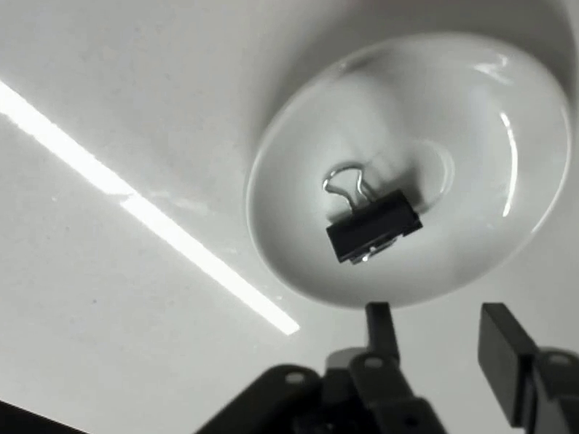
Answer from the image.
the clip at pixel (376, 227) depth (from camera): 8 inches
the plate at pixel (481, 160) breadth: 5 inches
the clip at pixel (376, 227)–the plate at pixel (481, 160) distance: 2 inches
